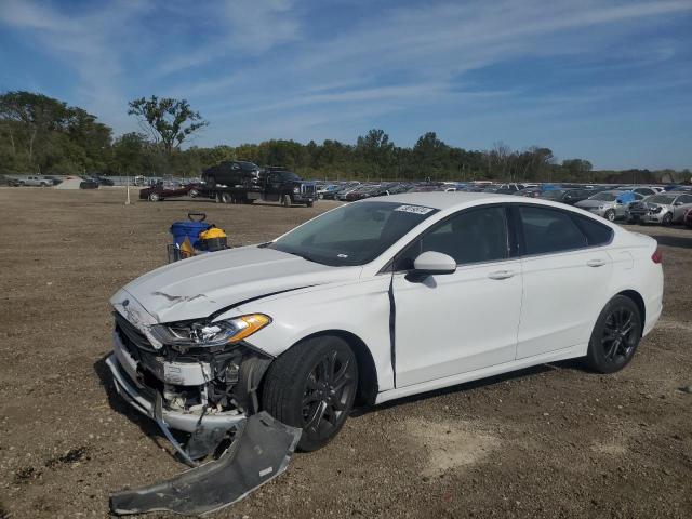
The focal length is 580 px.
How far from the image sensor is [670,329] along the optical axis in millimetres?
6598

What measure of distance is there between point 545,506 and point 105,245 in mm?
12024

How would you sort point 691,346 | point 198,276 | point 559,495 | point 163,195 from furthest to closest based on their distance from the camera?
point 163,195 → point 691,346 → point 198,276 → point 559,495

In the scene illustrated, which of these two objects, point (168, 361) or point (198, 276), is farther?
point (198, 276)

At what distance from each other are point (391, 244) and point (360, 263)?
0.28 meters

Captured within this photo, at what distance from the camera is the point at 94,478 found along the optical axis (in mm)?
3164

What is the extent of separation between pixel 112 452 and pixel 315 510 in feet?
4.41

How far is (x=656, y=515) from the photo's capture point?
3.02 m

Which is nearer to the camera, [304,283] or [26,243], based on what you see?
[304,283]

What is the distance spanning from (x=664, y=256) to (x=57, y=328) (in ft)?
41.3

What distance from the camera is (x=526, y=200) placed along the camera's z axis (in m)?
4.73

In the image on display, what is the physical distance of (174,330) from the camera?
329 centimetres

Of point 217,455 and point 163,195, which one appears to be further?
point 163,195

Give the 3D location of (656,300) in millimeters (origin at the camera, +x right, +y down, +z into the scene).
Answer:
(2876, 375, 5328)

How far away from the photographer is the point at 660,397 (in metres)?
4.63

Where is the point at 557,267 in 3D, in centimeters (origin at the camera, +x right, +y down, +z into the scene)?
(167, 6, 455)

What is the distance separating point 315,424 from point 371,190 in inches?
1802

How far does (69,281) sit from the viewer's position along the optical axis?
28.1ft

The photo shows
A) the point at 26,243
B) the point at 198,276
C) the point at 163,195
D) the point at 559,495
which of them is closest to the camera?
the point at 559,495

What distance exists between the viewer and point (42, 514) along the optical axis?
9.30 feet

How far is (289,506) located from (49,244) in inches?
478

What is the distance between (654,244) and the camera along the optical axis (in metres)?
5.42

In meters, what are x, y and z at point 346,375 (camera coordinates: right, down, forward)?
(0.00, 0.72, 3.56)
